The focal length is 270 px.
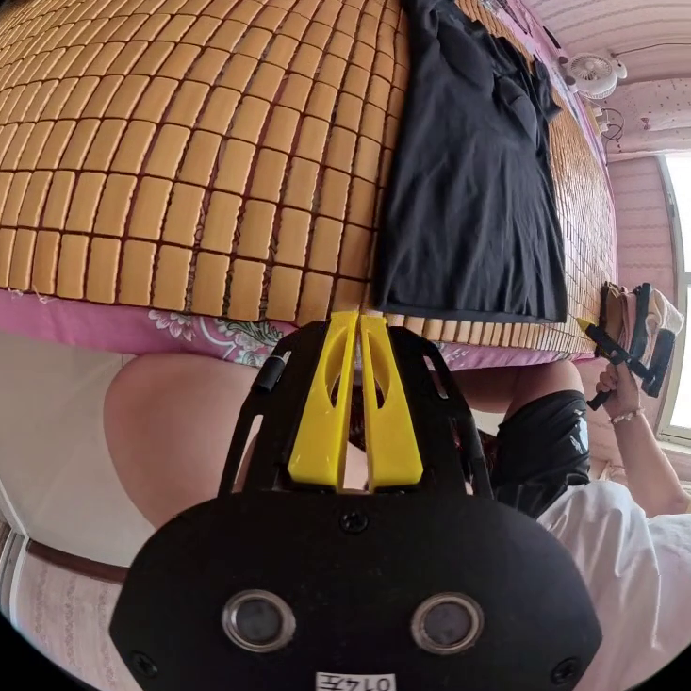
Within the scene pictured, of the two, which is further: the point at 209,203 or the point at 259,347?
the point at 259,347

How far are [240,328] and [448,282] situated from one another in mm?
187

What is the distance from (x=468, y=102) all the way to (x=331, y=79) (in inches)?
7.65

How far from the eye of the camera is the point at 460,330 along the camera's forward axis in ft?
0.860

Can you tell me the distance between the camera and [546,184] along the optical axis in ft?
1.091

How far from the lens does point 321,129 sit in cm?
16.1

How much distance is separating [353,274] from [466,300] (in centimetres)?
13.1

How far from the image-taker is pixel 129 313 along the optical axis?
14.0 centimetres

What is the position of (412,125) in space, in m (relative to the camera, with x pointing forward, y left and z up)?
(0.188, -0.060, 0.204)

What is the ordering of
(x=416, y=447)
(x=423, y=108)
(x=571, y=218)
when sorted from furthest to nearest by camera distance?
(x=571, y=218)
(x=423, y=108)
(x=416, y=447)

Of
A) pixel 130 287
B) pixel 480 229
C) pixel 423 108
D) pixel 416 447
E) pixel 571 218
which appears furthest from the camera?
pixel 571 218

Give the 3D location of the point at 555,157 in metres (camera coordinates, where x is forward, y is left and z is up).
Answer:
(0.381, -0.479, 0.415)

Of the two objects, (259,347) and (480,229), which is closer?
(259,347)

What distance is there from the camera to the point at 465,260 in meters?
0.241

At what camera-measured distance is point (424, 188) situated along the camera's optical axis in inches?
8.13

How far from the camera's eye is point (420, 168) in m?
0.201

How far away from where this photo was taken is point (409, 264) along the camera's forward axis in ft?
0.691

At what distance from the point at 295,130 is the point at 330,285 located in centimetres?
12.3

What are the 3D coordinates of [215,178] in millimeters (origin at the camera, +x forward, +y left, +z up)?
(141, 88, 106)

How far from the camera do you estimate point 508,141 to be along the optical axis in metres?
0.264

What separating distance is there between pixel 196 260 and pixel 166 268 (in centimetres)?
2.0

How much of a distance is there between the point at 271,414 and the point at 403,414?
40 mm

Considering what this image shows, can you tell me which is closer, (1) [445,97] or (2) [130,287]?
(2) [130,287]
